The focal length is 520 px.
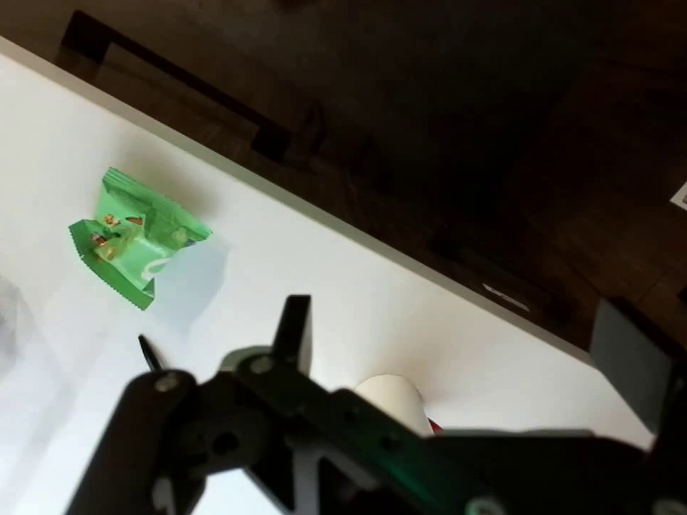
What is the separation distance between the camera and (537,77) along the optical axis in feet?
4.083

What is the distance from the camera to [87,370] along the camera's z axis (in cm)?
49.9

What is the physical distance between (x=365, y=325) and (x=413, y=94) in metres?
0.877

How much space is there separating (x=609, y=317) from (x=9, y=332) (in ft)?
1.608

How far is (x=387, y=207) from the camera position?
0.668m

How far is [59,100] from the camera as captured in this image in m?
0.389

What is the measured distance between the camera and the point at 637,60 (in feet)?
3.410

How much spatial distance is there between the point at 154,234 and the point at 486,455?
0.360 m

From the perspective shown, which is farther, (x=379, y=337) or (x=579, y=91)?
(x=579, y=91)

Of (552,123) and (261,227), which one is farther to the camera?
(552,123)

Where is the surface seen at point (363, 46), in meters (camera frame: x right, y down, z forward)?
(0.045, -0.476, 1.187)

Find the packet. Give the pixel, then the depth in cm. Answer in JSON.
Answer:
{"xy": [141, 239], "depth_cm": 40.2}

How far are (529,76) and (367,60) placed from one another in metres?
0.391

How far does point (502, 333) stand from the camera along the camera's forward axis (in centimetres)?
52.0

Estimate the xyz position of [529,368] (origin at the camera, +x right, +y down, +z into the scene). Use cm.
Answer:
(19.3, 11.5, 54.1)

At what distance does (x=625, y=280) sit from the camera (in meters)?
0.799

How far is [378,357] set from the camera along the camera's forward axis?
0.518 meters

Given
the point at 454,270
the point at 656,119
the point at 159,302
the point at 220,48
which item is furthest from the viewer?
the point at 220,48
